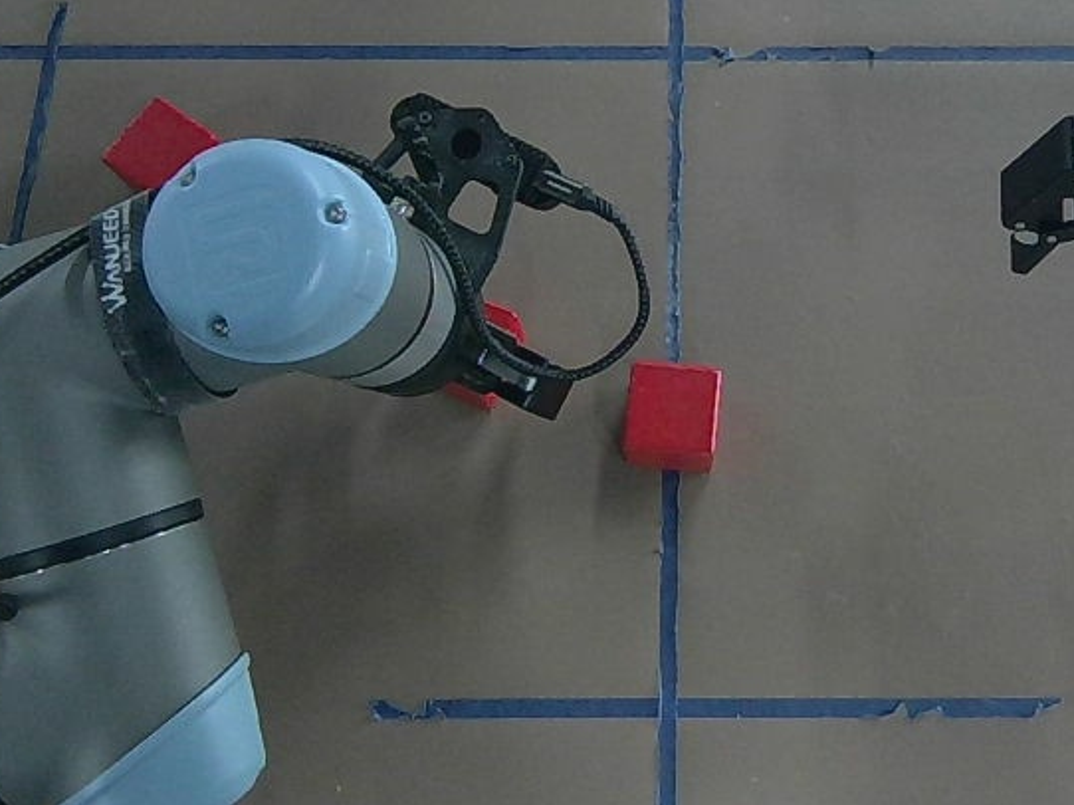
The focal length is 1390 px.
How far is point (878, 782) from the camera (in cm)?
74.2
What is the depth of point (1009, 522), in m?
0.792
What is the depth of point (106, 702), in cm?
47.9
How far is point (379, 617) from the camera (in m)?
0.769
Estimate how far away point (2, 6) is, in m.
0.900
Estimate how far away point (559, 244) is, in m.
0.852
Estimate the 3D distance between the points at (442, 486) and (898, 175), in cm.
33.4
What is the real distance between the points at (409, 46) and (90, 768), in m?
0.518
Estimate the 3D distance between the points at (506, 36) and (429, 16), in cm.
5.3
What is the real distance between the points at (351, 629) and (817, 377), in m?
0.300
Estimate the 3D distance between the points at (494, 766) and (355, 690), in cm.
8.7
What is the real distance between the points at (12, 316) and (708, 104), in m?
0.481
